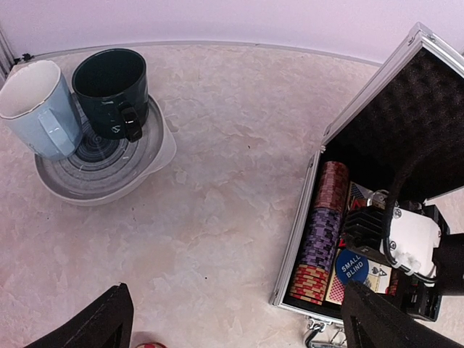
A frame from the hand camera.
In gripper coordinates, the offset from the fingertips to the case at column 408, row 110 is 181 millimetres right, 51 millimetres up and 159 millimetres forward.
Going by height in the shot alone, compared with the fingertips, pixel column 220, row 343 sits lower.
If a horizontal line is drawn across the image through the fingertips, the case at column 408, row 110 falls above it.
